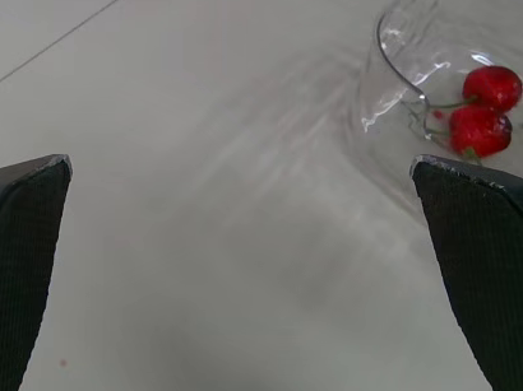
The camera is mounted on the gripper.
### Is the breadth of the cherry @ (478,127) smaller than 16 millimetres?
no

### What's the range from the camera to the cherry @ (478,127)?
In this image, the depth of the cherry @ (478,127) is roughly 10.6 inches.

